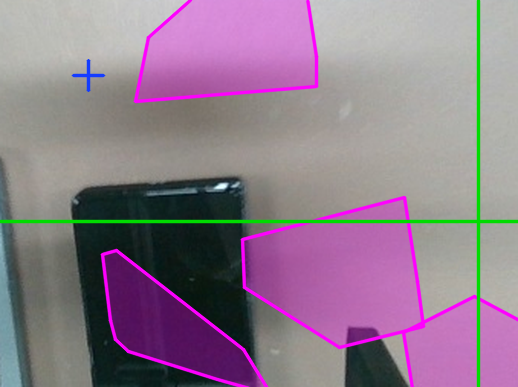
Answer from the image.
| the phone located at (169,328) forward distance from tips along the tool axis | 8.6 cm |
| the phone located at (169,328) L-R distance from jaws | left: 0.9 cm |
